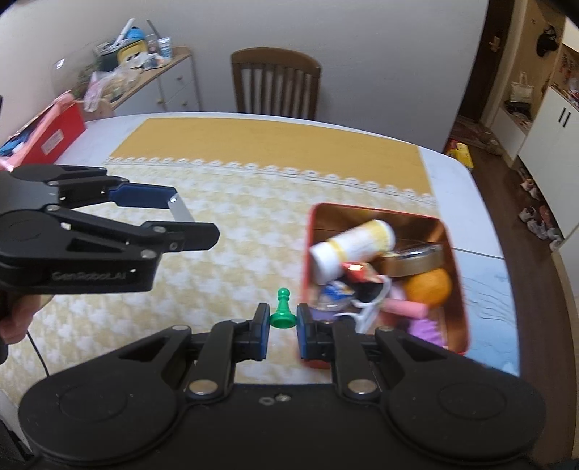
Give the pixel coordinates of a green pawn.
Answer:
(282,310)

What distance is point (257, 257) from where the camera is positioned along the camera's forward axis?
0.344 metres

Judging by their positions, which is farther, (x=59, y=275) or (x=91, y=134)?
(x=91, y=134)

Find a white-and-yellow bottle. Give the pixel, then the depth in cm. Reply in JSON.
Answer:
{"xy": [353, 246], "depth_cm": 29.2}

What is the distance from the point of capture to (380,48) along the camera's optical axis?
32.60 inches

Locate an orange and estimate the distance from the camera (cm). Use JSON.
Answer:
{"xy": [429, 287], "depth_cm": 24.7}

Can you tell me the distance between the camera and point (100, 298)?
11.85 inches

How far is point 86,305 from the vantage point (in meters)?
0.293

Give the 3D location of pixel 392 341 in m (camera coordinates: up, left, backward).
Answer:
(-0.031, -0.036, -0.079)

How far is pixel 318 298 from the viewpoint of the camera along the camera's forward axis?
293 mm

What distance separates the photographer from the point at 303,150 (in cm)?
47.5

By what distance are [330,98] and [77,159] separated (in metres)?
1.031

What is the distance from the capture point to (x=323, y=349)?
0.094 meters

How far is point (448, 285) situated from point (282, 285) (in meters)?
0.193

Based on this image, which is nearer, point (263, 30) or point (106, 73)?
point (106, 73)

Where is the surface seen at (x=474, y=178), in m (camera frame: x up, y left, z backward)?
(0.523, -1.448, -1.620)

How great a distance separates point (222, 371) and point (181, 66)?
1.261 meters

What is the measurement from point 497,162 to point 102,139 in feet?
9.095

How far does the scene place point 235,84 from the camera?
1.065 m

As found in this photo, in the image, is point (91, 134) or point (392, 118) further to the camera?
point (392, 118)
